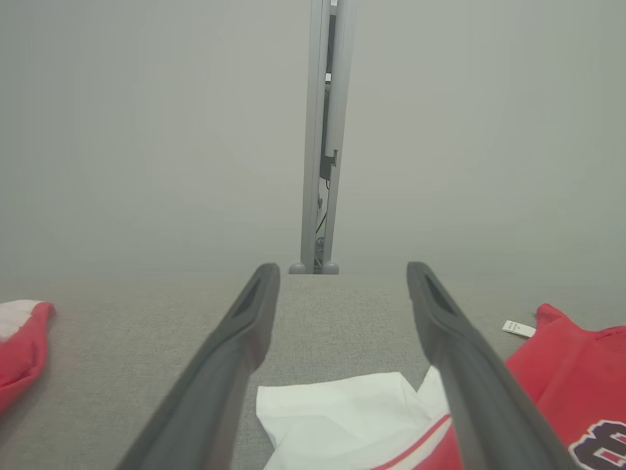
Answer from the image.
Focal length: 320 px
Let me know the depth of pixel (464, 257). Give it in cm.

Pixel (464, 257) sits about 77.3 cm away.

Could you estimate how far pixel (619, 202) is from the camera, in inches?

28.1 in from the camera.

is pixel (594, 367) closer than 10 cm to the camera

no

